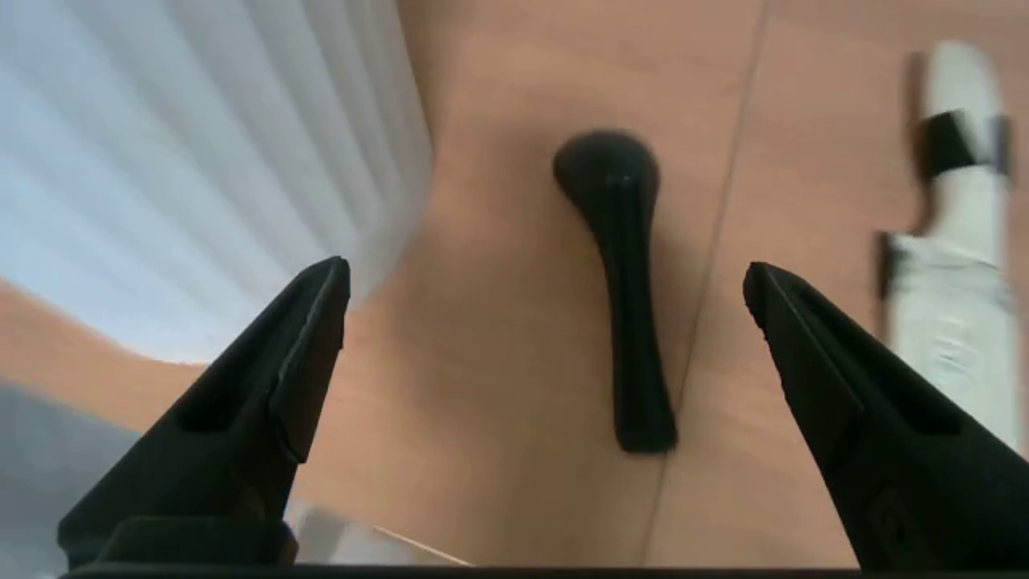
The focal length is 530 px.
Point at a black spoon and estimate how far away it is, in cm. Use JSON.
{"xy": [624, 306], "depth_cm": 21.8}
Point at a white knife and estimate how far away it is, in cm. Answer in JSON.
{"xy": [949, 275], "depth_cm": 23.7}
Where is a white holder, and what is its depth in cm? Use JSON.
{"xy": [192, 145], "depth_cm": 11.6}
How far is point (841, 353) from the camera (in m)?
0.090
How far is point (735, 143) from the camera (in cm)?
29.2
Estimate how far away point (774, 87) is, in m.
0.316
